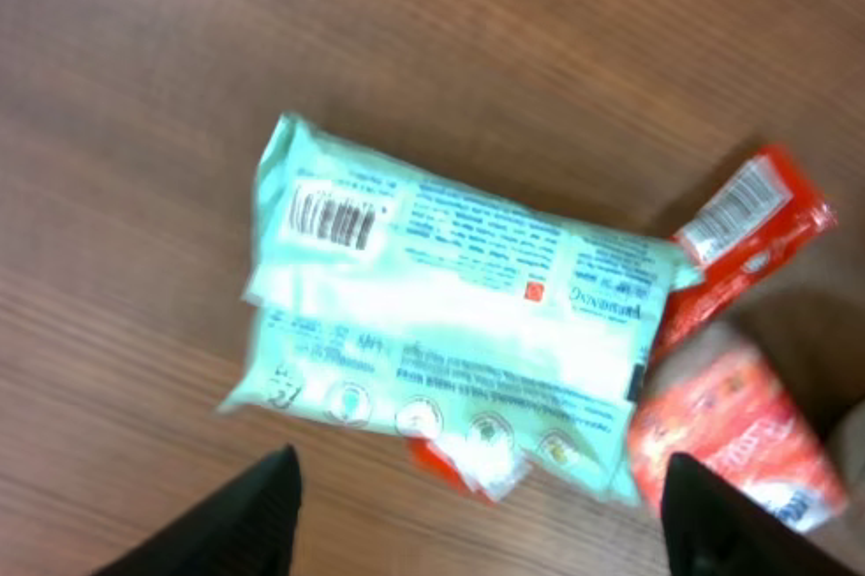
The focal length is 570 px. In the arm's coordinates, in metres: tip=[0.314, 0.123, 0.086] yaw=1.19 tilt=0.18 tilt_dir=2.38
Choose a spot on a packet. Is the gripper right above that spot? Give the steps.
Packet: pixel (450, 307)
Where the gripper would land: (466, 339)
Offset right in the picture ≈ -0.005 m
Offset up in the picture ≈ 0.009 m
Picture right, in the arm's axes = (cos(yaw), sin(yaw)) = (cos(1.19), sin(1.19)) = (0.372, 0.928)
Picture up, in the arm's axes = (-sin(yaw), cos(yaw)) = (-0.928, 0.372)
Move = offset right × picture right + offset up × picture up = -0.005 × (0.372, 0.928) + 0.009 × (-0.928, 0.372) = (-0.010, -0.001) m
New position = tip + move = (0.314, 0.123) + (-0.010, -0.001) = (0.304, 0.122) m
Length of the move = √((-0.010)² + (-0.001)²) = 0.010 m
Lined up (within 0.02 m)? 0.010 < 0.02, so yes
